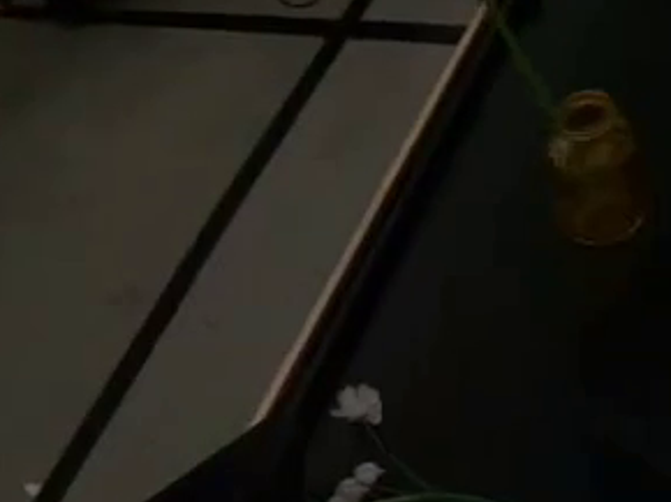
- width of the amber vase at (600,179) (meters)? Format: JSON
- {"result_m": 0.054}
